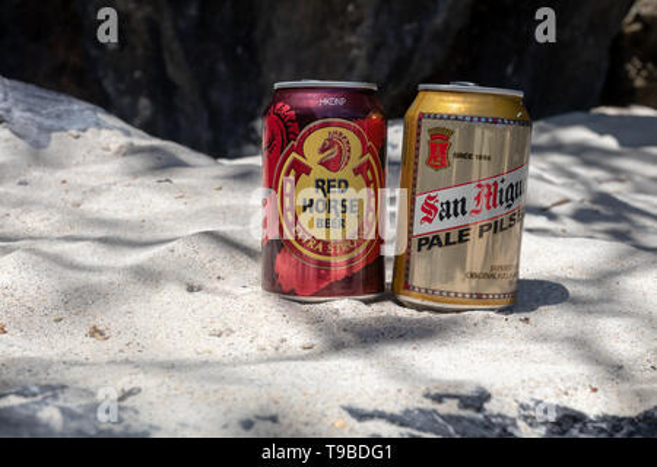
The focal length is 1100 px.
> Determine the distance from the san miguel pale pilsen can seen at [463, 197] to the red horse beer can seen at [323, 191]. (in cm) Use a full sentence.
The Euclidean distance from the san miguel pale pilsen can seen at [463, 197] to the red horse beer can seen at [323, 191] measures 7.3 cm.
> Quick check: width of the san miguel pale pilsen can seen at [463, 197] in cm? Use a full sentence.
The real-world width of the san miguel pale pilsen can seen at [463, 197] is close to 6.3 cm.
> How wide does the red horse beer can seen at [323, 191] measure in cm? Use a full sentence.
The width of the red horse beer can seen at [323, 191] is 6.2 cm.
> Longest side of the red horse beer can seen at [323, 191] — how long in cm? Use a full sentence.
The actual length of the red horse beer can seen at [323, 191] is close to 11.4 cm.
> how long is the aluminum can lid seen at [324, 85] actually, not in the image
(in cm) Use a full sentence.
Taking its longest dimension, the aluminum can lid seen at [324, 85] measures about 5.3 cm.
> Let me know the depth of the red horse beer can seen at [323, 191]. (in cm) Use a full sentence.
From the viewpoint of this photo, the red horse beer can seen at [323, 191] is 57.3 cm away.
